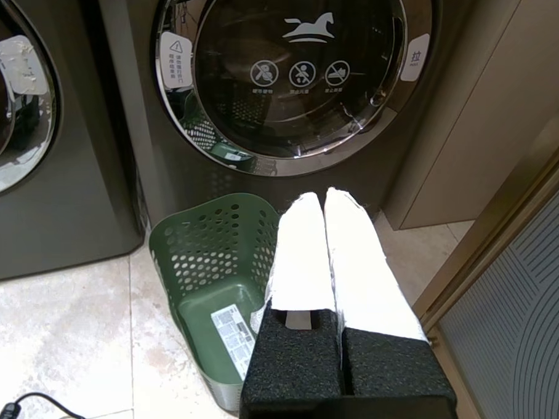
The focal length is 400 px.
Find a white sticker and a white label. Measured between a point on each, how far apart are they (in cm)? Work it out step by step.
White sticker: at (174, 44), depth ~ 64.8 cm
White label: at (418, 45), depth ~ 75.5 cm
Gap in the image plane ~ 44.0 cm
Depth gap = 75.5 - 64.8 = 10.7 cm
Distance = sqrt(gap in the image plane**2 + depth gap**2) = sqrt(44.0**2 + 10.7**2) = 45.3 cm
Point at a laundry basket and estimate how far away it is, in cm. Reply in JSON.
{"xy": [212, 242], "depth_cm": 93.9}
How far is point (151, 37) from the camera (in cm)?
63.8
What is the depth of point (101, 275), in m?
1.050
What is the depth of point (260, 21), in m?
0.661
